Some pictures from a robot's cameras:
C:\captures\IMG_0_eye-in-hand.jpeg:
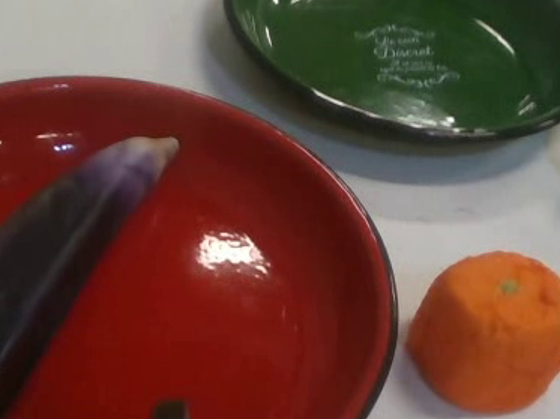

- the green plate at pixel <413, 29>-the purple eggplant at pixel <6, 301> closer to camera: purple eggplant
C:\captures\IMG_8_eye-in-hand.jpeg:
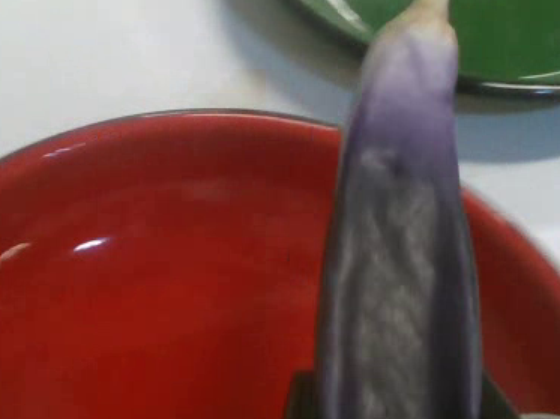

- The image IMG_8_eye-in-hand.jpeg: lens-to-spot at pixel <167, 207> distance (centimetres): 31.4
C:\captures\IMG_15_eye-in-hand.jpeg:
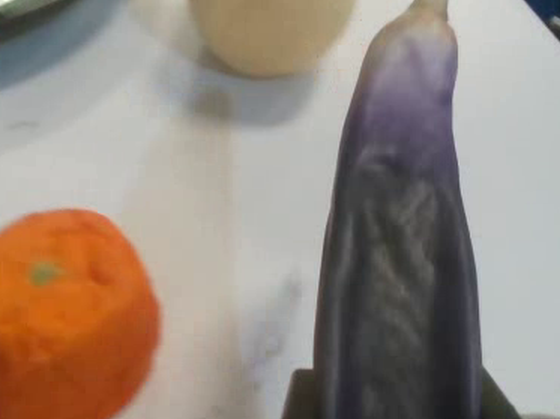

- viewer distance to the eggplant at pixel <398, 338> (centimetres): 16.6
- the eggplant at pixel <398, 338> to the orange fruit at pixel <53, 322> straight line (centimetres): 11.0
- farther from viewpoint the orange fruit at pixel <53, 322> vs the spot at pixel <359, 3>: spot at pixel <359, 3>
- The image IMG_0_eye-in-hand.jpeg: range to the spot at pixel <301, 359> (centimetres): 38.6
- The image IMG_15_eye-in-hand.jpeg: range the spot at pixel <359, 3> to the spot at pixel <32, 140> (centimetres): 16.4
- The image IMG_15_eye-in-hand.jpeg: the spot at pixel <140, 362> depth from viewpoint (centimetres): 26.4
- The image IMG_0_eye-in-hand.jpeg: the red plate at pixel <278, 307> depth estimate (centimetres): 40.7
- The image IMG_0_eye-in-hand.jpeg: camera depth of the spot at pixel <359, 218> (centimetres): 41.1
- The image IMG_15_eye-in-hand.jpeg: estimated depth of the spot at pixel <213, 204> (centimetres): 33.2
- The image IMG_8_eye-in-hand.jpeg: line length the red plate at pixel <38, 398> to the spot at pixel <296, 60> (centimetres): 17.4
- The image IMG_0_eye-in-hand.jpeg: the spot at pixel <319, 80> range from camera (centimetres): 54.0
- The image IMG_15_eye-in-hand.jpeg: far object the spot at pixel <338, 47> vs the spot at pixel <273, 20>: spot at pixel <338, 47>
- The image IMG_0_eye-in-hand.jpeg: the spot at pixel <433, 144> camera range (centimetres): 51.7
